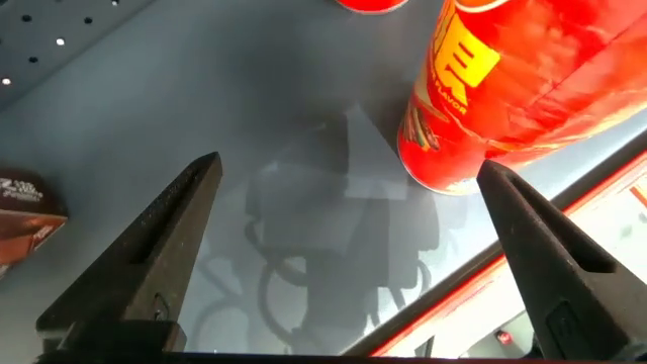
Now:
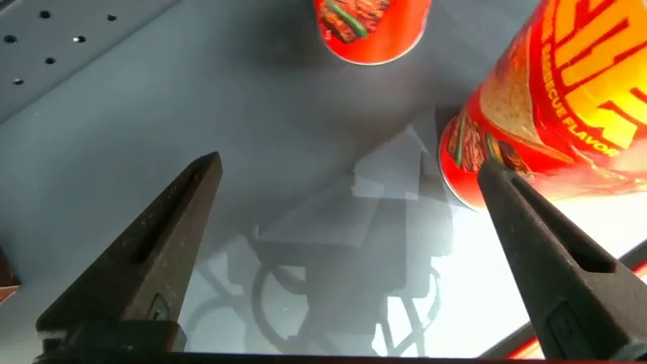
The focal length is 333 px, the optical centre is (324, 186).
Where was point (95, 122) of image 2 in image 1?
[126, 77]
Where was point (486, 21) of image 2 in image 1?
out of view
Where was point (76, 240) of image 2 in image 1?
[114, 179]
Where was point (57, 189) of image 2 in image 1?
[94, 137]
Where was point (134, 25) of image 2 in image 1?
out of view
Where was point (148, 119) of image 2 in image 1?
[175, 71]
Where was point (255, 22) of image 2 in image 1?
out of view
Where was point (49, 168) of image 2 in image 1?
[86, 119]
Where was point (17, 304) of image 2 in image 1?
[64, 238]
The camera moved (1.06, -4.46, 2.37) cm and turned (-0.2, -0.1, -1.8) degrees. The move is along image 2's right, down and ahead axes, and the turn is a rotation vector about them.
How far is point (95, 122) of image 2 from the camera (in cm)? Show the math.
In image 1: (126, 77)
Lens distortion: small
Corrected for the turn = (126, 77) rotated by (0.2, 0.1, 1.8) degrees = (130, 70)
Disparity in y = 70 − 122 = -52 px
Pixels from centre = 70 − 186 = -116 px
Depth = (focal length × move down − pixels from centre × move ahead) / disparity = (333 × (-4.46) − (-116) × 2.37) / (-52) = (-1485.18 − (-274.92)) / (-52) = -1210.26 / (-52) = 23.3 cm
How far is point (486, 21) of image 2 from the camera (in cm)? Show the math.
In image 1: out of view, so can't triangulate
Depth ≈ 21.1 cm
